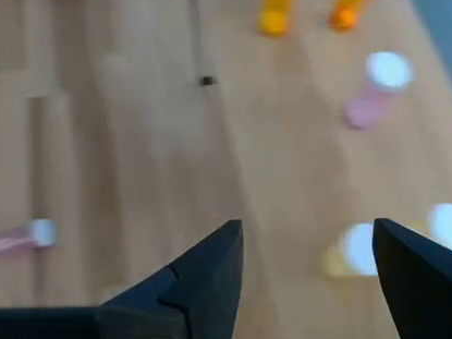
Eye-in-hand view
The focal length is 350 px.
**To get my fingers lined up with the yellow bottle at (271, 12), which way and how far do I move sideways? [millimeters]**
Left by 17 mm

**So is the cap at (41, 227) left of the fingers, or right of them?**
Left

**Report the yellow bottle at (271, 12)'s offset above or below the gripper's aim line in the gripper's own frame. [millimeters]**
Up by 77 mm

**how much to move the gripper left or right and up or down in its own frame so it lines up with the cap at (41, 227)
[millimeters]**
Left by 241 mm / down by 112 mm

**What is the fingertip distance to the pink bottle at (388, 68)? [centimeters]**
Approx. 15.2 cm

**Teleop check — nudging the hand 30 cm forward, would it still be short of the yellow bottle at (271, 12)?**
No

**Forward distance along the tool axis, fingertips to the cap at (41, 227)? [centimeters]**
Approx. 20.1 cm

